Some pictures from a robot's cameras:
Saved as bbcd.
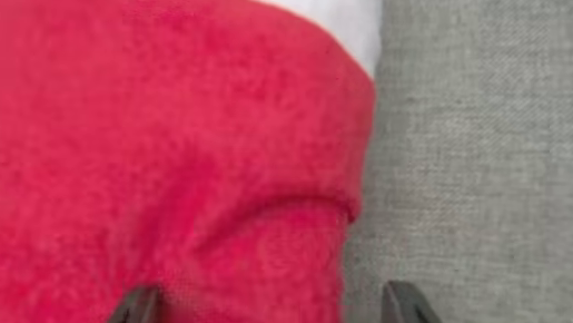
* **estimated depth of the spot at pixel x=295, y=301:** 9.0 cm.
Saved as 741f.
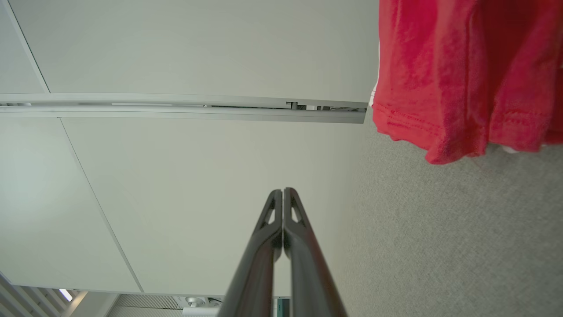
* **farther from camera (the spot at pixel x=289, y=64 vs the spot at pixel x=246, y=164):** The spot at pixel x=246, y=164.
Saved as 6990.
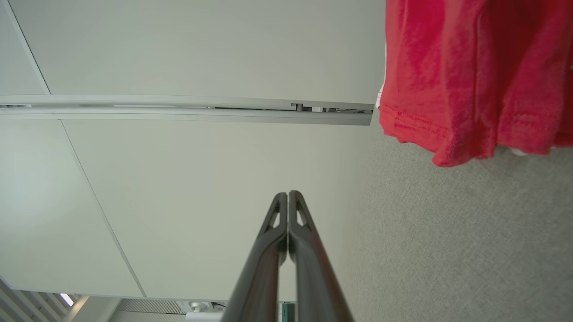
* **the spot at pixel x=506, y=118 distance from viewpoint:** 10.4 cm.
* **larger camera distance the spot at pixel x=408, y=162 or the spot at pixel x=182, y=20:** The spot at pixel x=182, y=20.
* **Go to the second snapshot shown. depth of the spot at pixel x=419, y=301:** 19.4 cm.
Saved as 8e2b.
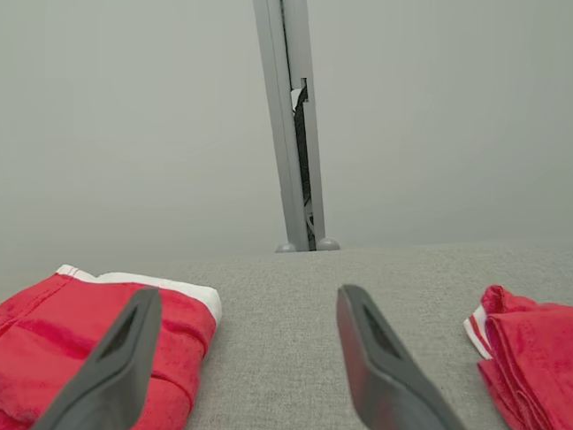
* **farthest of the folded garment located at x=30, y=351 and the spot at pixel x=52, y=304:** The spot at pixel x=52, y=304.
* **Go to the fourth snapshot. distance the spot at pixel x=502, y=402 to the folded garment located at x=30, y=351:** 26.1 cm.
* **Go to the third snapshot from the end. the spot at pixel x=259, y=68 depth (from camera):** 62.2 cm.
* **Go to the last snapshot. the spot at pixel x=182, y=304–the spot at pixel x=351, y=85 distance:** 48.3 cm.
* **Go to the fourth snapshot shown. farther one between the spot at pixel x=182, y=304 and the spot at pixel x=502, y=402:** The spot at pixel x=182, y=304.
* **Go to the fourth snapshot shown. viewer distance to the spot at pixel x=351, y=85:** 66.4 cm.
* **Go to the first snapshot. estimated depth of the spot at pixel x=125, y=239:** 10.1 cm.
